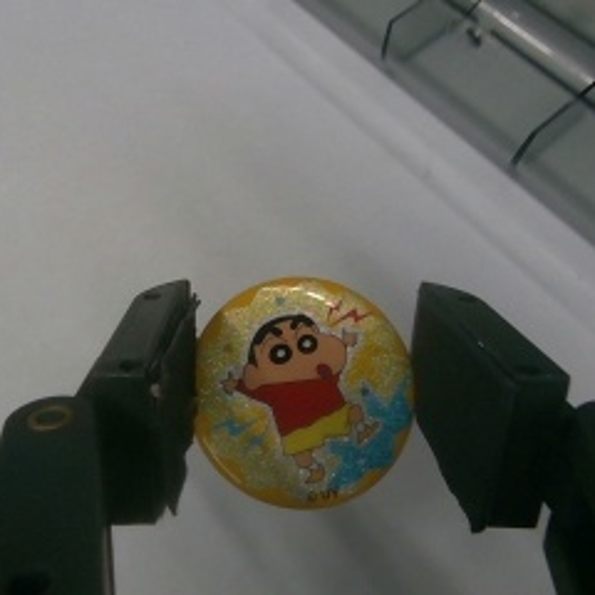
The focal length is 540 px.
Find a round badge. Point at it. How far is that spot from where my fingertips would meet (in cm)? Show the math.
Where the fingertips would meet: pixel (292, 328), depth ≈ 11.2 cm
Round badge: pixel (303, 365), depth ≈ 8.7 cm
Ahead = object depth - fingertip depth = 8.7 - 11.2 = -2.5 cm
Right of the fingertips ≈ 0.0 cm
Down from the fingertips ≈ 0.5 cm
Distance = √(ahead² + right² + down²) = √((-2.5)² + 0.0² + 0.5²) = 2.5 cm
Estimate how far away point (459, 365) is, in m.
0.078
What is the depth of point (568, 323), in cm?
16.1
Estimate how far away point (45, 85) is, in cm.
20.2
